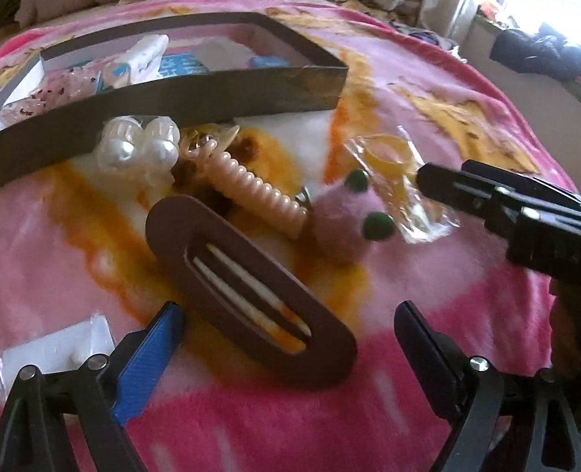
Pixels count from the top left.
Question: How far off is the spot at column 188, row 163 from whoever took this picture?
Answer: approx. 14.4 centimetres

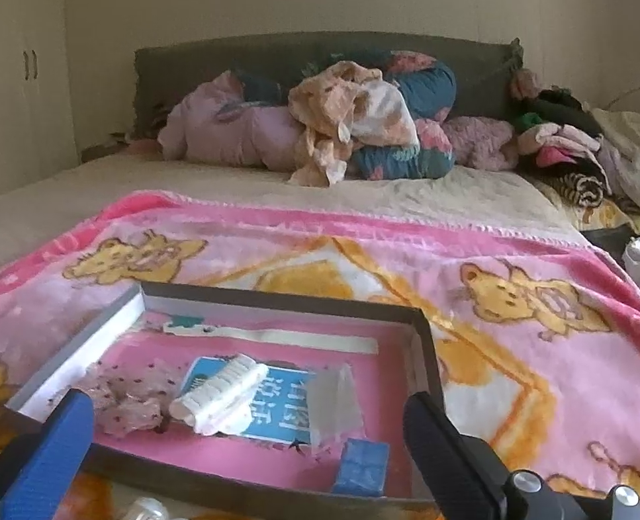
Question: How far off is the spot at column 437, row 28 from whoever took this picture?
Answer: approx. 187.7 centimetres

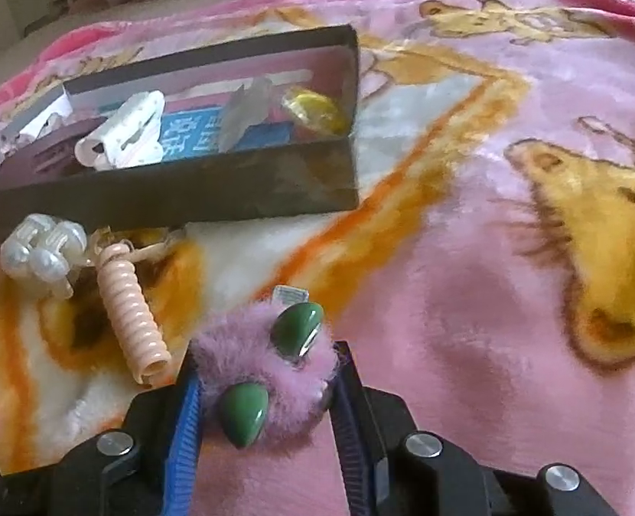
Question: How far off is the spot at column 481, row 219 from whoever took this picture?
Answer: approx. 19.4 centimetres

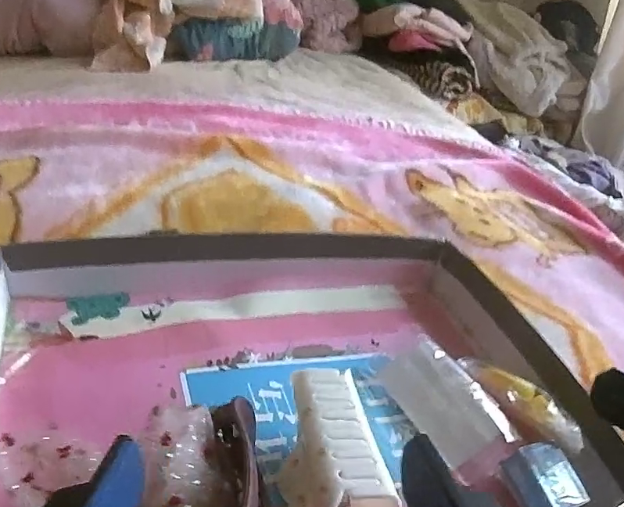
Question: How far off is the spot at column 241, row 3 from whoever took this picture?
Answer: approx. 98.4 centimetres

